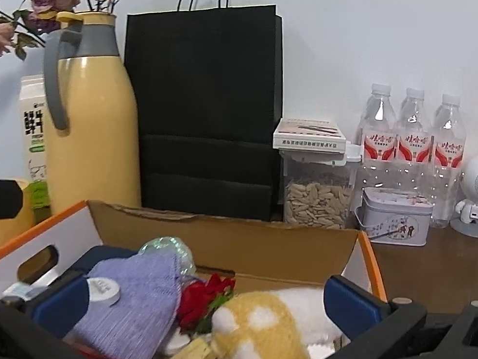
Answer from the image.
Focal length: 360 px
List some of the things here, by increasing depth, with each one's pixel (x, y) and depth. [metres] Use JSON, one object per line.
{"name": "red fabric flower", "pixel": [196, 299], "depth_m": 0.275}
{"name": "yellow thermos jug", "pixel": [91, 130], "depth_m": 0.442}
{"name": "clear plastic water bottle", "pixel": [449, 131], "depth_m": 0.486}
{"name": "clear plastic food container", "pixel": [319, 188], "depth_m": 0.496}
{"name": "clear plastic water bottle", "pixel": [414, 137], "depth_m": 0.504}
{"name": "black paper bag", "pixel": [207, 84], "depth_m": 0.524}
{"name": "clear plastic water bottle", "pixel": [375, 132], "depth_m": 0.525}

